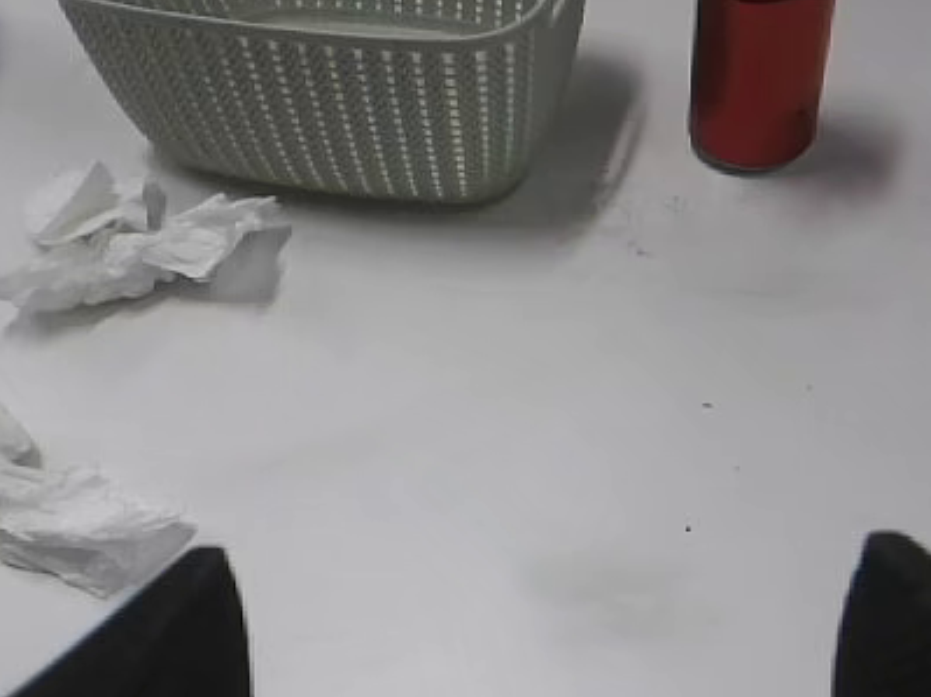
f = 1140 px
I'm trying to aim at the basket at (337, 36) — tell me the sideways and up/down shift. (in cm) left 6.5, up 2.3
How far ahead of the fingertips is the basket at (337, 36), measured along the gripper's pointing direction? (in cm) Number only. 30.6
